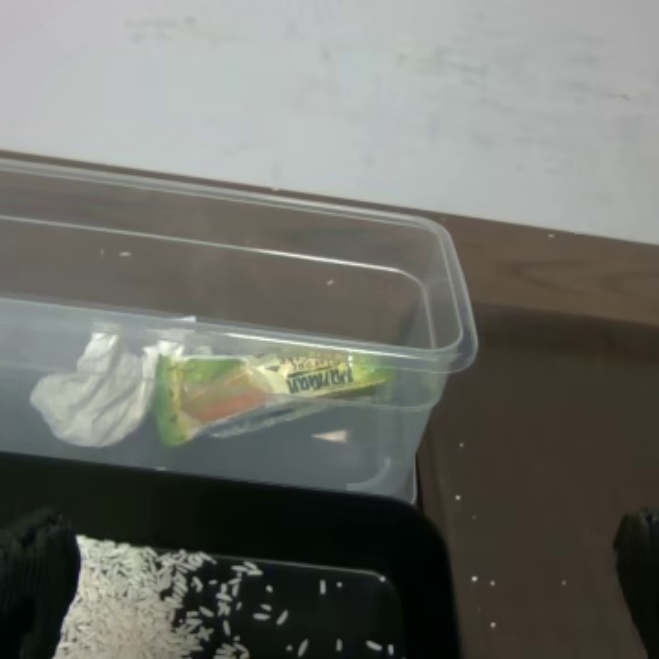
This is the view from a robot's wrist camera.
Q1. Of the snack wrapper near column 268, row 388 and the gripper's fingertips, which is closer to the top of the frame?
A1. The snack wrapper near column 268, row 388

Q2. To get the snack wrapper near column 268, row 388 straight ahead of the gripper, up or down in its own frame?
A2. down

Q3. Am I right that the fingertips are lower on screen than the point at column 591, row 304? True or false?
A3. True

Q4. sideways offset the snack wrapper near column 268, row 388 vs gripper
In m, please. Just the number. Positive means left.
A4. +0.031

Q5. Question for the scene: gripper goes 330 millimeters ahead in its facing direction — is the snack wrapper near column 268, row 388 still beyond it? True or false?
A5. False

